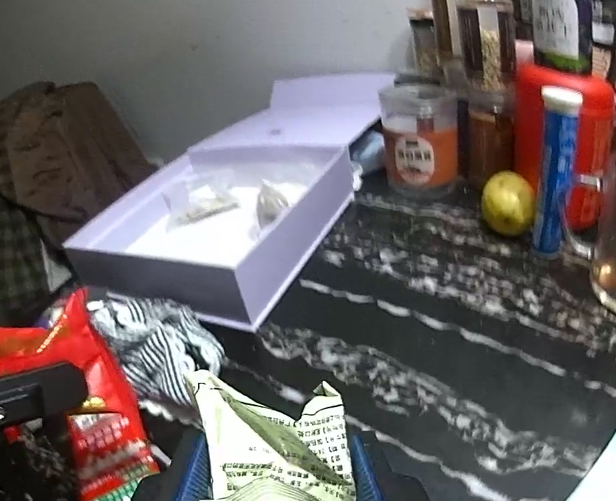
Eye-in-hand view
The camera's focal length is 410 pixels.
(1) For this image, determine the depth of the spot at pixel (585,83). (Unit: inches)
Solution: 11in
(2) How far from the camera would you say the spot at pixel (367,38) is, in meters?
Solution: 0.59m
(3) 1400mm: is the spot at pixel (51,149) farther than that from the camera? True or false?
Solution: false
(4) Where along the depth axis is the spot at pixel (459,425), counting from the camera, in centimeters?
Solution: 21cm
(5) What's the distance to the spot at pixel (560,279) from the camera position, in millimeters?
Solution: 300mm
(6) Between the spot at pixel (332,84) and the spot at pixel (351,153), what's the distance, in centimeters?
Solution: 22cm
